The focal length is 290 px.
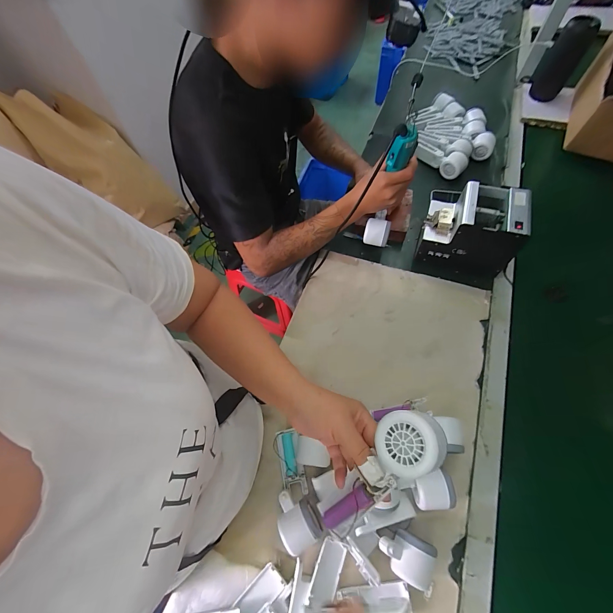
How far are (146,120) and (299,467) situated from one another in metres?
1.413

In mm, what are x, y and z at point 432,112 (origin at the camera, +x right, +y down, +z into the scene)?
(373, -573, 854)

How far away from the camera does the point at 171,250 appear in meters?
0.294

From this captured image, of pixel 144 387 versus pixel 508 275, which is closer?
pixel 144 387

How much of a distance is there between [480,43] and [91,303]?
59.10 inches

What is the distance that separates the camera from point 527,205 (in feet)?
1.842

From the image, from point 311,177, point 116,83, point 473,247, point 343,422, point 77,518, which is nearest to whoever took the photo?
point 77,518

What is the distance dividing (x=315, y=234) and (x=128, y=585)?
565mm

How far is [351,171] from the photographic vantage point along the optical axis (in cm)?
77.4

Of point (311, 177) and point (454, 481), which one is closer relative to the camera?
point (454, 481)

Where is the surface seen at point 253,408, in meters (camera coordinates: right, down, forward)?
(-0.089, 0.171, 0.485)

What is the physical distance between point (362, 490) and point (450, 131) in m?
0.949

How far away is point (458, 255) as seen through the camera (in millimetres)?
630

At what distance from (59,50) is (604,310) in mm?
1760

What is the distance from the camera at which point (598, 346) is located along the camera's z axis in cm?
60.2

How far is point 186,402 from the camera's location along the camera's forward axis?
9.08 inches

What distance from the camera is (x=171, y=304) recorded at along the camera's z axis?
26.9cm

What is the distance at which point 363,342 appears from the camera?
0.612 m

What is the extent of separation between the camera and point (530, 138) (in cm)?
84.8

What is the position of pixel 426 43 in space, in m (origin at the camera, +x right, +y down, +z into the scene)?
(0.466, -1.022, 1.124)

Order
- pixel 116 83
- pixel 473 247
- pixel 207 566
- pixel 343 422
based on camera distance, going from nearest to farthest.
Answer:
1. pixel 343 422
2. pixel 207 566
3. pixel 473 247
4. pixel 116 83

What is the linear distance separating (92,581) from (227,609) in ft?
1.246

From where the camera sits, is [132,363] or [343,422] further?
[343,422]
